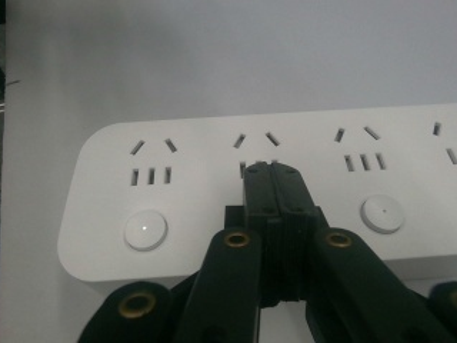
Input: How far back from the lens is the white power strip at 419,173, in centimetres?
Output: 12.1 centimetres.
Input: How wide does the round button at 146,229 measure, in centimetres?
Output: 1.4 centimetres.
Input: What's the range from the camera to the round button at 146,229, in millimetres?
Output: 108 millimetres.
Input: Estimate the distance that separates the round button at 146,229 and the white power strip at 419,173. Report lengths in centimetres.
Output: 10.5 centimetres.
